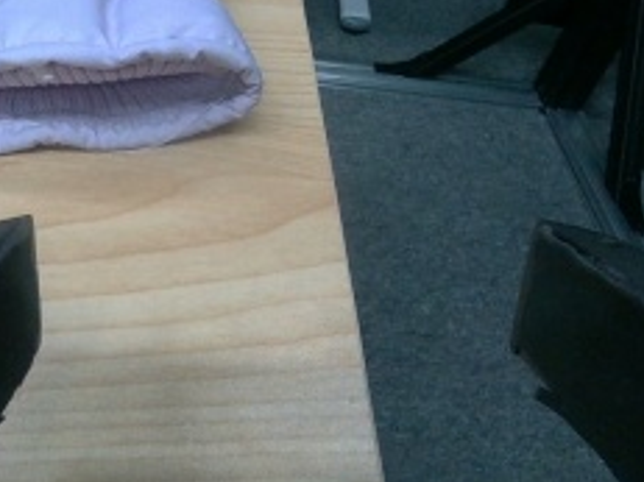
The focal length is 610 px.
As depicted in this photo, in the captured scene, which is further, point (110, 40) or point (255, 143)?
point (255, 143)

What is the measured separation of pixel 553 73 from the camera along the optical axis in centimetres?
131.2

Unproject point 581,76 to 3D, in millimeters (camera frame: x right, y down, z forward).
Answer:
(500, -325, 1284)

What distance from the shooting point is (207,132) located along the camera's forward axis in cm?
17.8

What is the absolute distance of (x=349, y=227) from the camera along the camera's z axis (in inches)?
39.73

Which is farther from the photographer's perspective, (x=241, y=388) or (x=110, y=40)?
(x=110, y=40)

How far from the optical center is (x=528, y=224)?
1.12 metres

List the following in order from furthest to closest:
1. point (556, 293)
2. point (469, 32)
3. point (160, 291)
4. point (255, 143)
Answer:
point (469, 32), point (255, 143), point (160, 291), point (556, 293)

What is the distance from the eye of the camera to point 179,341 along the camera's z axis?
0.13m

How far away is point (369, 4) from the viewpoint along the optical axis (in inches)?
59.79

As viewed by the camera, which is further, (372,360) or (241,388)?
(372,360)

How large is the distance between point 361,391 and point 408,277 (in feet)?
2.77

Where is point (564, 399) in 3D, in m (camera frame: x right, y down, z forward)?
(0.032, 0.022, 0.090)

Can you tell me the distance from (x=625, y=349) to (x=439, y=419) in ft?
2.57

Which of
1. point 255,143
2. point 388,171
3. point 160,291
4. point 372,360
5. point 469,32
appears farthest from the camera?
point 469,32

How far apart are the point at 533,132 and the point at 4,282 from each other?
1322mm

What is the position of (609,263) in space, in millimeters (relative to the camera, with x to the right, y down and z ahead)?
(36, 3, 85)

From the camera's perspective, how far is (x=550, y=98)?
1.33 m

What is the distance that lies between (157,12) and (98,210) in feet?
0.19

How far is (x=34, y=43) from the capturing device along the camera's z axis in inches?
5.55

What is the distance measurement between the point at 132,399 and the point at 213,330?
0.02 m

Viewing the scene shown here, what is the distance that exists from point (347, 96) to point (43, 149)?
1124mm

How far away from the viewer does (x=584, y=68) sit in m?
1.27
